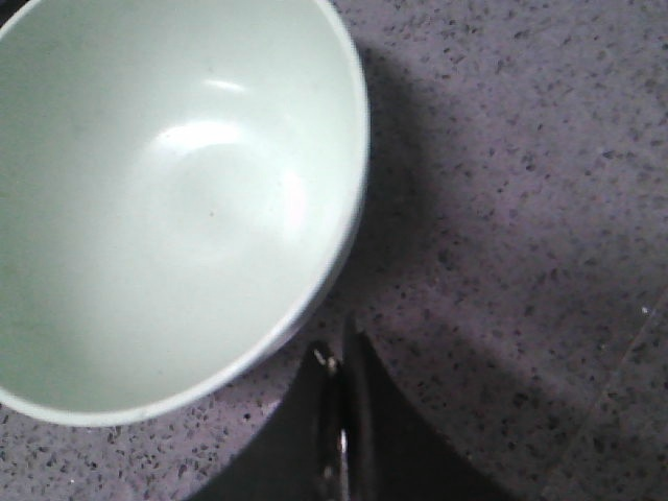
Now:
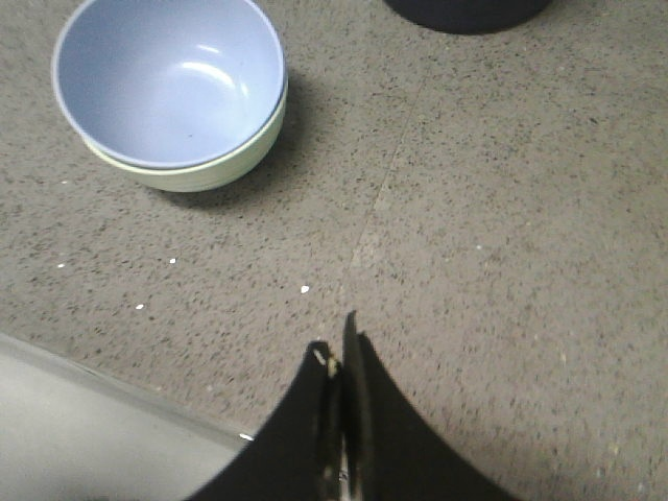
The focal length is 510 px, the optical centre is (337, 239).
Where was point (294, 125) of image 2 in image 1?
[392, 208]
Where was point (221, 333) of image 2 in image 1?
out of view
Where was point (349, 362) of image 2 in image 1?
on the gripper
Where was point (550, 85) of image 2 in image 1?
out of view
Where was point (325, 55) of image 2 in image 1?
[495, 22]
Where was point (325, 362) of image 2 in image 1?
on the gripper
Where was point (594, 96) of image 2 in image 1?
out of view
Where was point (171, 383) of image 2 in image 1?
out of view
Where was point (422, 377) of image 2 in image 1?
out of view
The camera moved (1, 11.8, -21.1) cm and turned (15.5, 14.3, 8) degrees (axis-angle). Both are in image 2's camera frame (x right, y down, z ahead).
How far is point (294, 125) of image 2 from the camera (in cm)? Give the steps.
Match in image 1: (392, 208)
Lens distortion: small
With the camera's turn undone = (392, 208) rotated by (-15.5, -14.3, -8) degrees = (268, 350)
Shift in y = 350 - 125 = 225 px
Pixels from centre = 350 - 239 = 111 px
Depth = (focal length · move down - pixels from centre · move ahead) / shift = (510 · 11.8 - 111 · (-21.1)) / 225 = (6018 - (-2342.1)) / 225 = 8360.1 / 225 = 37.2 cm
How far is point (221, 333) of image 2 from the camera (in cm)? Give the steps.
Match in image 1: out of view, so can't triangulate
Depth by eye ≈ 30.2 cm
